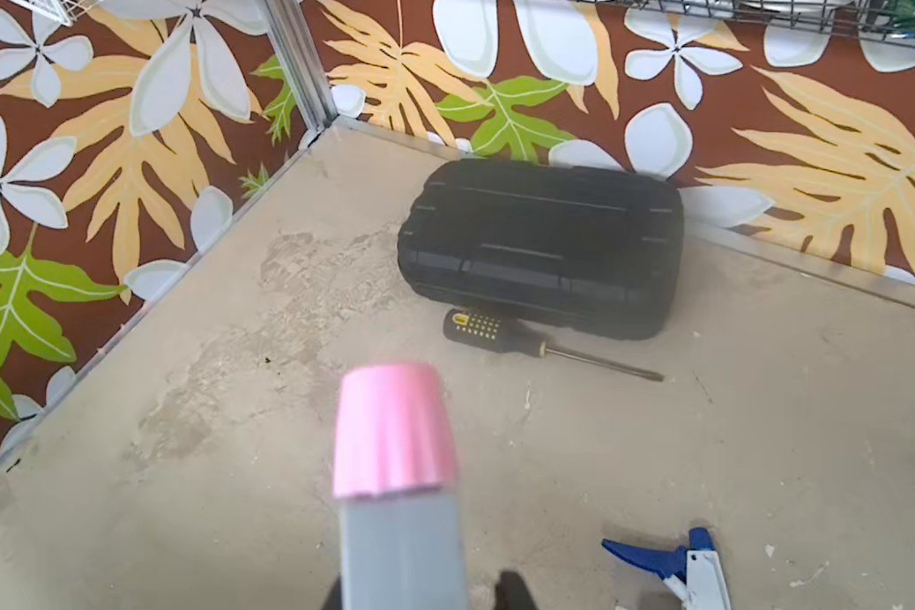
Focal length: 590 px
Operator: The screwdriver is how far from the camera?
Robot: 528 mm, roughly.
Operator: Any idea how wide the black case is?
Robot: Probably around 141 mm.
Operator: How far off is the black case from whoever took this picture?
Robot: Around 515 mm.
